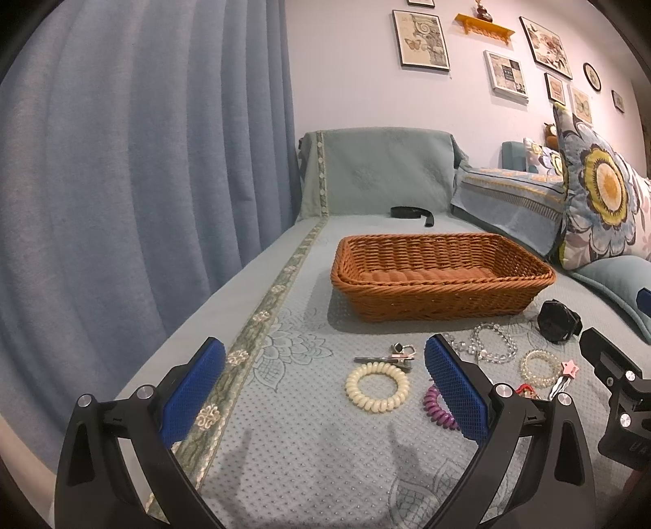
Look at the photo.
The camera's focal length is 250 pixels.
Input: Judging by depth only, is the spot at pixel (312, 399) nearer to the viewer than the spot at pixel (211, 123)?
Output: Yes
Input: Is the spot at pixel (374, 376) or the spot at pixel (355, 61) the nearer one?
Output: The spot at pixel (374, 376)
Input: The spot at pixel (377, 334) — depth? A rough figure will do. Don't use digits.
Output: Two hundred seventy-one millimetres
